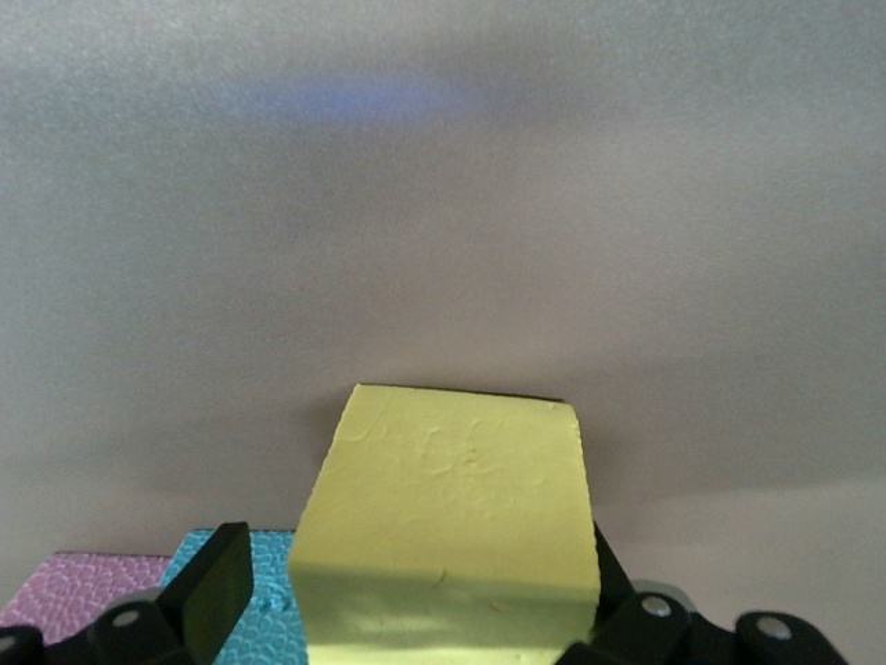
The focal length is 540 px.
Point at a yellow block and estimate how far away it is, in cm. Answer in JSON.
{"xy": [445, 547], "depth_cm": 11.3}
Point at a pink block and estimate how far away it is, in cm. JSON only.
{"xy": [72, 588], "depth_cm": 19.2}
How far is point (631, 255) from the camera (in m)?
0.13
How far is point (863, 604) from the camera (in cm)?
18.9
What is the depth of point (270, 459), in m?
0.17
